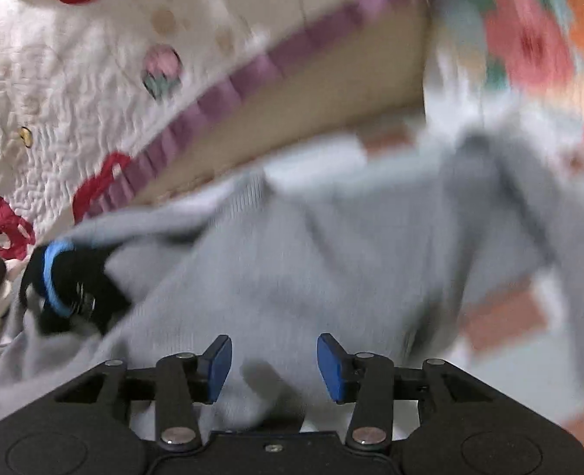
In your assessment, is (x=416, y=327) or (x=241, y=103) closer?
(x=416, y=327)

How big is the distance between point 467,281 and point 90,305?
323 mm

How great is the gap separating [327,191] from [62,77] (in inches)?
17.10

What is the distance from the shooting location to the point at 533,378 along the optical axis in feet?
0.406

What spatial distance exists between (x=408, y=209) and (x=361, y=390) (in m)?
0.213

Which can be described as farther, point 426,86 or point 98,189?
point 98,189

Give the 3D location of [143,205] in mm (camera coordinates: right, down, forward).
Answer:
(-247, -57, 501)

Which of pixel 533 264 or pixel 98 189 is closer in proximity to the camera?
pixel 533 264

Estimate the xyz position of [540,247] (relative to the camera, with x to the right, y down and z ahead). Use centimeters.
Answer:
(17.7, 0.2, 17.9)

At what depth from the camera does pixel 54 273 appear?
262 millimetres

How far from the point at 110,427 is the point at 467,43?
1.662ft

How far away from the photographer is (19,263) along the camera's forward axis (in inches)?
21.51

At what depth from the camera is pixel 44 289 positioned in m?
0.261

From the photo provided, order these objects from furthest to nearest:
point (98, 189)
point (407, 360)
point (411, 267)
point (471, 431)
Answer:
point (98, 189)
point (411, 267)
point (407, 360)
point (471, 431)

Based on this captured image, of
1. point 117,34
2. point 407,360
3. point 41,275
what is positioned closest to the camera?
point 407,360

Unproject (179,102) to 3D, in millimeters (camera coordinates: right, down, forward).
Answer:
(-153, -192, 406)

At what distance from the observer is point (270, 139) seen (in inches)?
17.67

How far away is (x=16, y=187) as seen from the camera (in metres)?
0.454

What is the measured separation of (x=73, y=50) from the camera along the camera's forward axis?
33.6cm

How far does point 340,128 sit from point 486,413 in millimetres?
428

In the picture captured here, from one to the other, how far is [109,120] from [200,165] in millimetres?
163

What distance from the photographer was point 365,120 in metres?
0.428

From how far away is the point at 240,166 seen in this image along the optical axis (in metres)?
0.467
